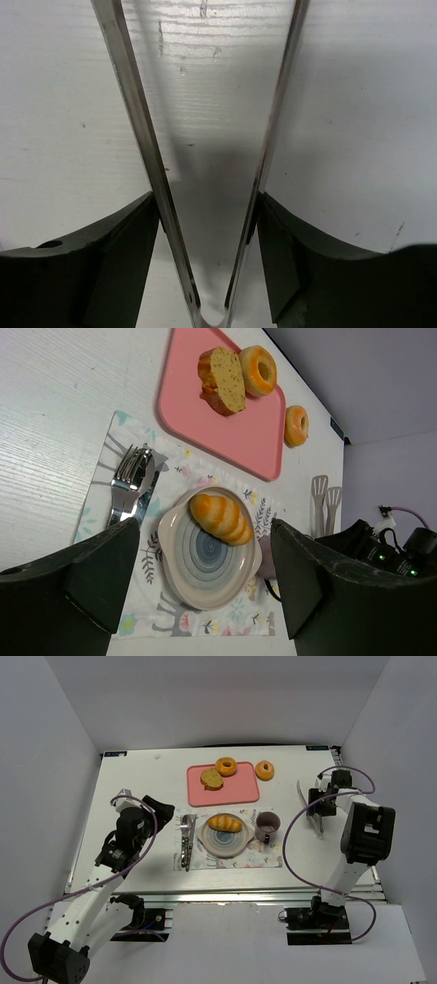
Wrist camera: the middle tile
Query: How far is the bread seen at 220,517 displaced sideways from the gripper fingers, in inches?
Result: 0.6 right
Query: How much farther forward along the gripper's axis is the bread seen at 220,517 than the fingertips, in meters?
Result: 0.138
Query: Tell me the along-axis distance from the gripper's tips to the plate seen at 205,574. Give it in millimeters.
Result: 81
